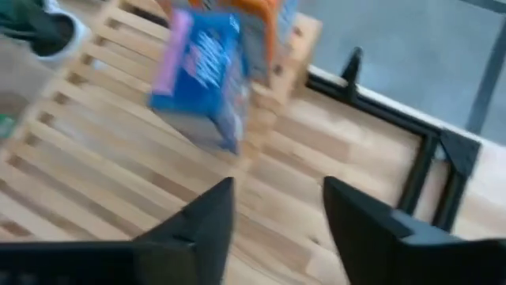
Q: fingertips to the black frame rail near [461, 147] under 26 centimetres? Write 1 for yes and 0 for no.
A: 0
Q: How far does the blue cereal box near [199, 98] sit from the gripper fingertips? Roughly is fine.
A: I estimate 7 centimetres.
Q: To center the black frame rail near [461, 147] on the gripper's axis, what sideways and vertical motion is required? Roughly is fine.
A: It's 30 centimetres to the right and 9 centimetres down.
